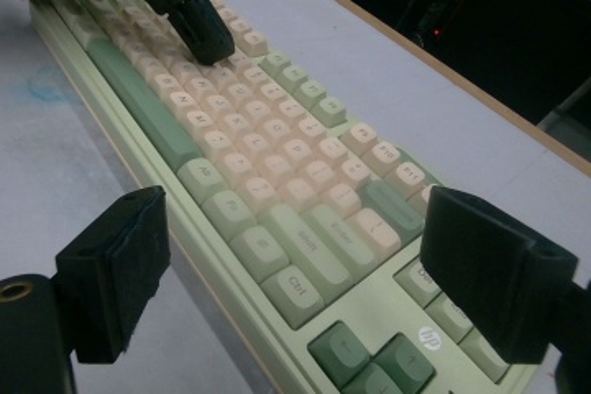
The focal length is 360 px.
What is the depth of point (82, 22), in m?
0.23
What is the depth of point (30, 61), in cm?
23.8
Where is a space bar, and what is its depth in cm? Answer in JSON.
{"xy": [176, 146], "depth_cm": 18.0}
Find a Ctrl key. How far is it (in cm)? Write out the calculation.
Pixel: (293, 294)
Edges: (276, 273), (310, 316)
Size in pixels = sqrt((310 - 276)**2 + (316 - 273)**2) = 55 px
Physical size ~ 2.1 cm
Distance = focal length * physical size / size in pixels = 360 * 2.1 / 55 = 13.7 cm
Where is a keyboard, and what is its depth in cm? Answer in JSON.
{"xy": [297, 192], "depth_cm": 17.9}
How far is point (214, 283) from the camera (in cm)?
15.6
